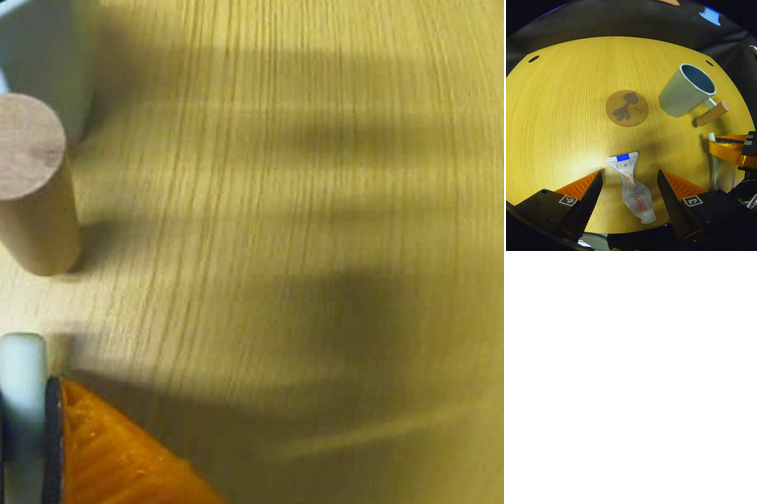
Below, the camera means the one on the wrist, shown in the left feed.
the toothbrush @ <20, 372> distance to camera - 5.0 inches
the surface at <252, 213> z distance from camera - 6.8 inches
depth to the surface at <302, 252> - 6.9 inches
the toothbrush @ <20, 372> distance from the surface at <302, 252> - 3.7 inches
